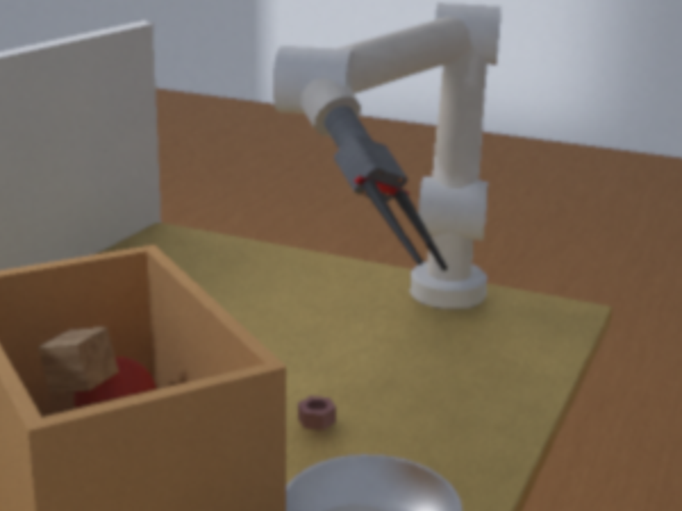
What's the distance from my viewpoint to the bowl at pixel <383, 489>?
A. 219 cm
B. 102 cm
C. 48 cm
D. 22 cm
B.
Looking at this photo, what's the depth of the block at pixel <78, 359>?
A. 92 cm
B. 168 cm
A.
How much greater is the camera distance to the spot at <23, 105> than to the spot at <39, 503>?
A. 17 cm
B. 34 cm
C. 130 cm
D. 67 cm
D.
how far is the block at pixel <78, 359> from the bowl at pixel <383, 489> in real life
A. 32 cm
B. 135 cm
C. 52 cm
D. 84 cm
A.
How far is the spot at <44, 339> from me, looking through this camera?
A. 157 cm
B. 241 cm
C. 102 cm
C.
